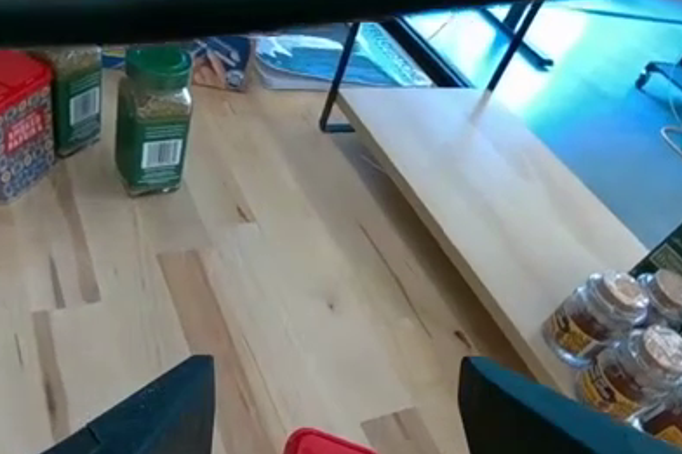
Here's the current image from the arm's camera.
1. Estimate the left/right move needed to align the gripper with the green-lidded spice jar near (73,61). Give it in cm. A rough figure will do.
16 to the left
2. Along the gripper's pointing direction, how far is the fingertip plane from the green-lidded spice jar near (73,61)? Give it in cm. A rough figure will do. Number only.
32
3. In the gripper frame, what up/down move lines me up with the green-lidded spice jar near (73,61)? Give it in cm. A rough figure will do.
6 up
